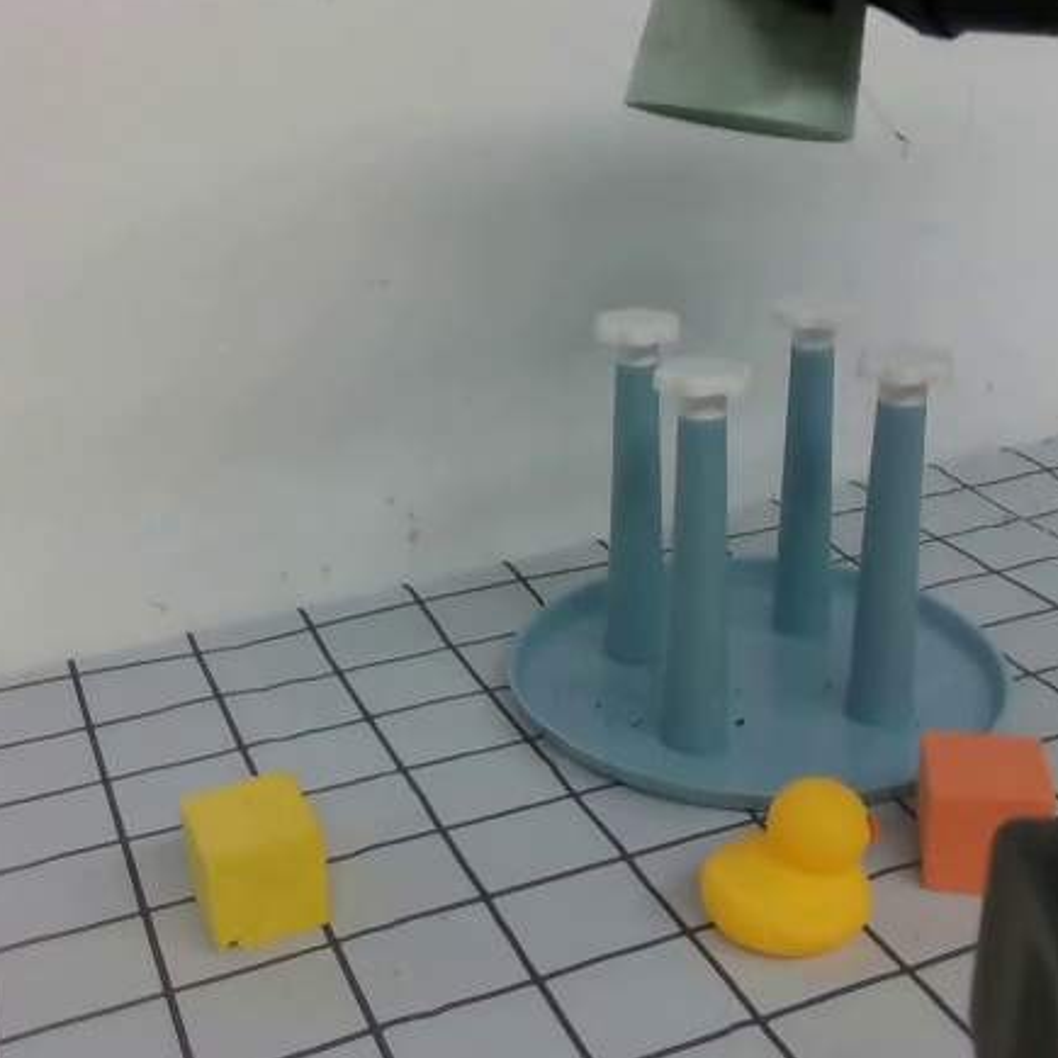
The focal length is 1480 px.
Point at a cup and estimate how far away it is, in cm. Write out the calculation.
Location: (747, 59)
Edge pixels: (644, 36), (859, 57)
Size in the image = √((859 − 644)² + (57 − 36)²) = 216 px
True size ≈ 5.8 cm
Distance = focal length × true size / size in the image = 1480 × 5.8 / 216 = 39.7 cm
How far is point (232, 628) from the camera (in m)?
0.622
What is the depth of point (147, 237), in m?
0.555
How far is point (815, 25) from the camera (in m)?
0.391
